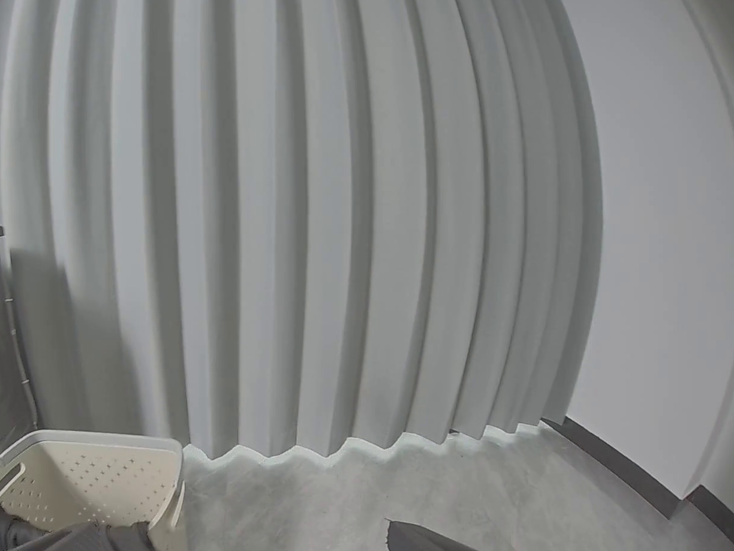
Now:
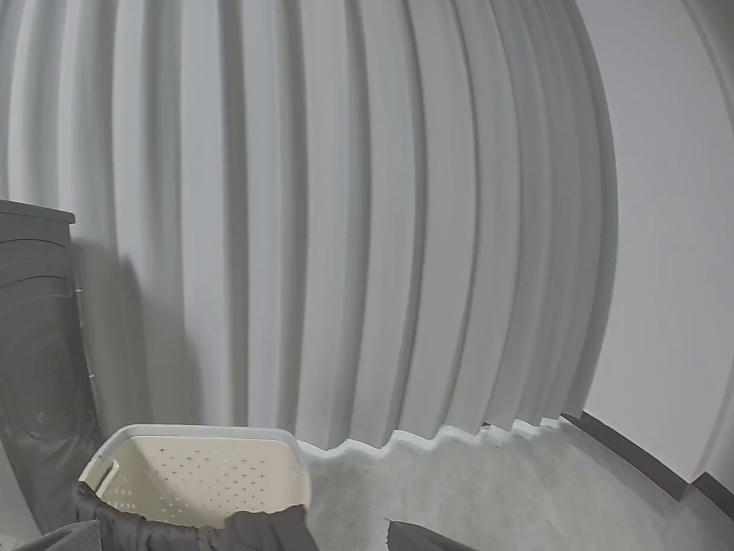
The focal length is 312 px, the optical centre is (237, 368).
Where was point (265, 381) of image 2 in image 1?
[200, 386]
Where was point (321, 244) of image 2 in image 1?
[252, 243]
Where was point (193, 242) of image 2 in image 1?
[123, 247]
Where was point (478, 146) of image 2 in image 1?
[431, 129]
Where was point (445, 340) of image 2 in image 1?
[397, 342]
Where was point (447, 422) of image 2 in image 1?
[408, 430]
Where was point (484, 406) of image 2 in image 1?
[449, 413]
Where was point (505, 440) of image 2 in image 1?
[475, 449]
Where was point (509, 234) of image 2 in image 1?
[470, 224]
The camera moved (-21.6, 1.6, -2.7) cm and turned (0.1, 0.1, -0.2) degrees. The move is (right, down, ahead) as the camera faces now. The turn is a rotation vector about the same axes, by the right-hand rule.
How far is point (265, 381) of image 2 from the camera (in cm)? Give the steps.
In image 1: (200, 386)
Lens distortion: small
Without the rotation = (200, 386) rotated by (-0.1, -0.1, 0.2) degrees = (199, 386)
Parallax in x = 199 - 265 = -66 px
Pixels from centre = 199 - 237 = -38 px
Depth = (focal length * move right - pixels from centre * move ahead) / parallax = (312 * (-21.6) - (-38) * (-2.7)) / (-66) = (-6739.2 - 102.6) / (-66) = -6841.8 / (-66) = 103.7 cm
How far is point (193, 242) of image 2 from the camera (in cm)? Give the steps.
In image 1: (123, 247)
Lens distortion: too large to triangulate
Depth ≈ 91.7 cm
